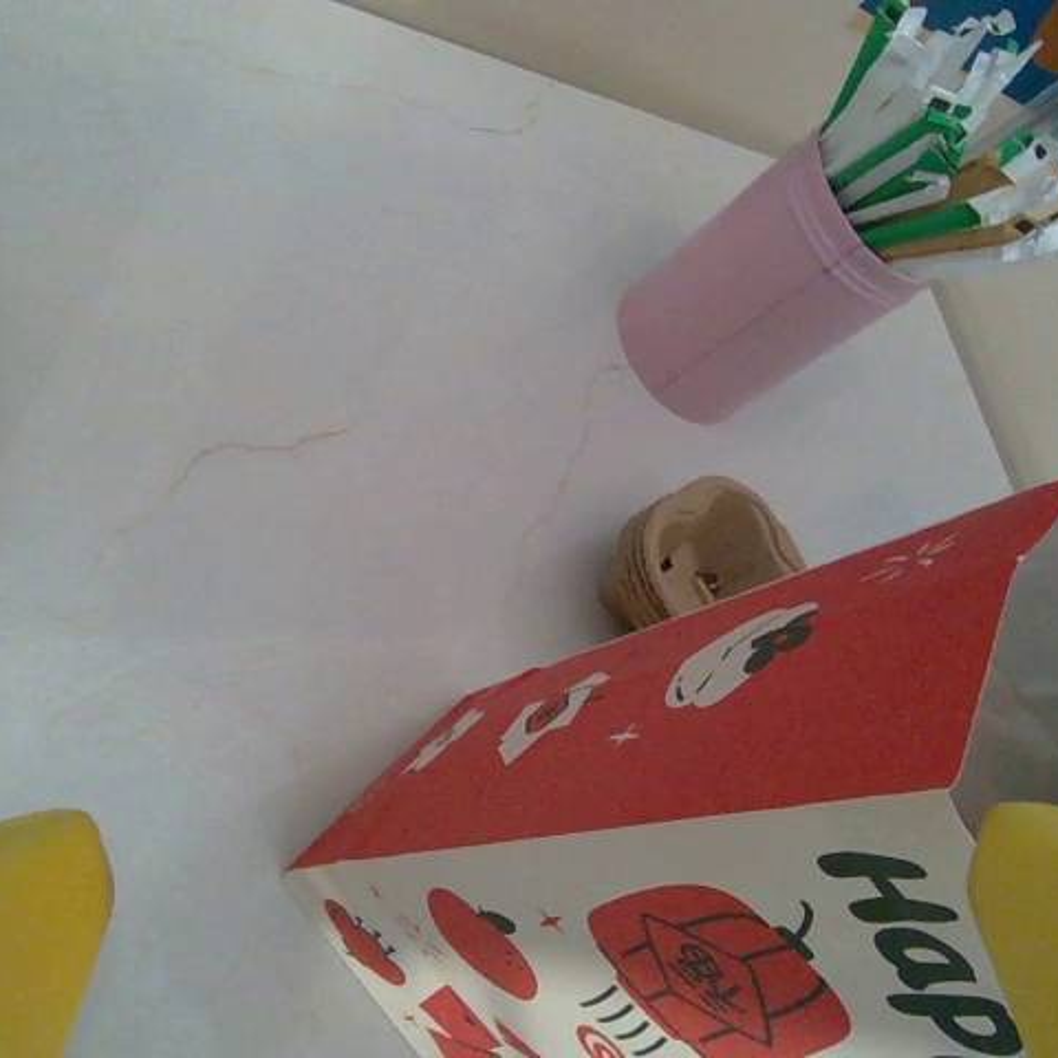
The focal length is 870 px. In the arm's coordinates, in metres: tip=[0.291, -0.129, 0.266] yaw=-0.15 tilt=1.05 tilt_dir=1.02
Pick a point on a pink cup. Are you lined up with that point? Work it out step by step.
Pink cup: pixel (774, 281)
Going straight down, the gripper lands at: (107, 934)
Error right in the picture ≈ 0.243 m
Error up in the picture ≈ 0.307 m
Picture right, in the arm's axes = (cos(yaw), sin(yaw)) = (cos(-0.15), sin(-0.15)) = (0.989, -0.149)
Picture up, in the arm's axes = (-sin(yaw), cos(yaw)) = (0.149, 0.989)
Move = error right × picture right + error up × picture up = 0.243 × (0.989, -0.149) + 0.307 × (0.149, 0.989) = (0.286, 0.267) m
Goal = tip + move = (0.291, -0.129) + (0.286, 0.267) = (0.577, 0.138) m
Distance to move = √(0.286² + 0.267²) = 0.391 m
Lined up (within 0.02 m)? 0.391 ≥ 0.02, so no
